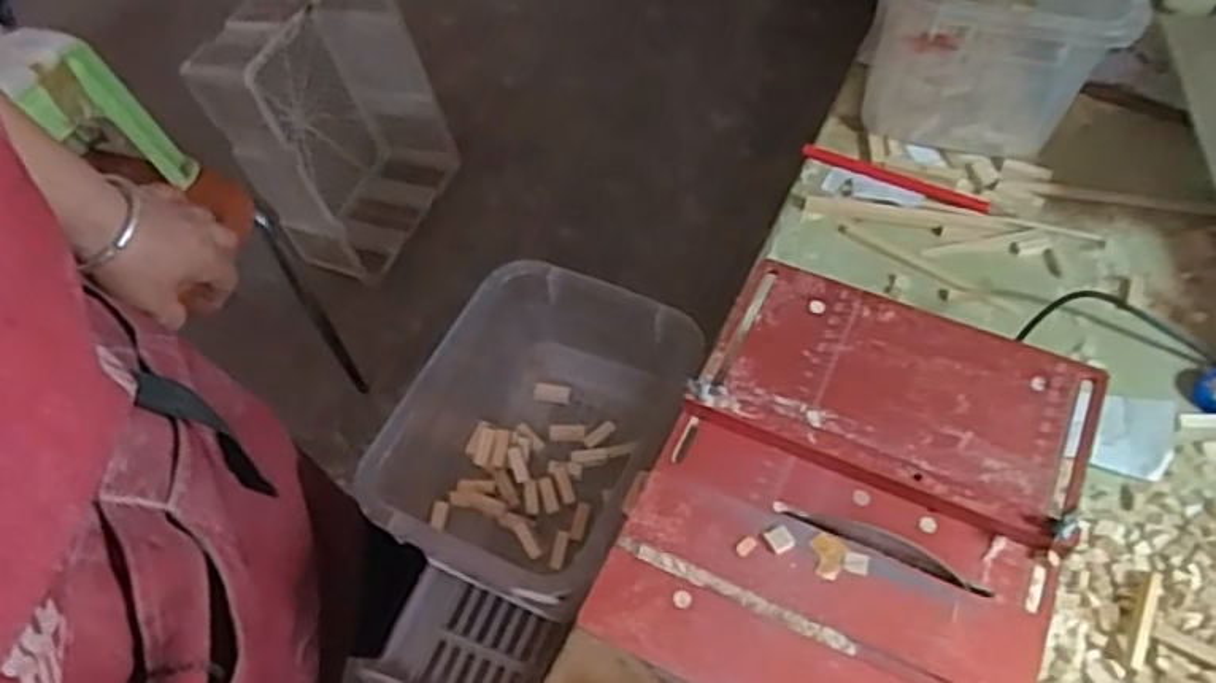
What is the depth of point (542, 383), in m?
0.621
